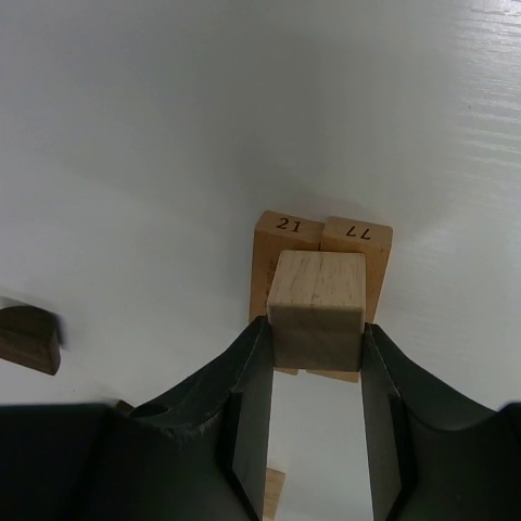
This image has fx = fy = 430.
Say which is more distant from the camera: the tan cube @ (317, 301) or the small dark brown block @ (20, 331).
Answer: the small dark brown block
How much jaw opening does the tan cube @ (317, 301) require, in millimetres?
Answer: 29 mm
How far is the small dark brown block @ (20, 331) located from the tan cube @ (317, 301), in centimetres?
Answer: 17.4 cm
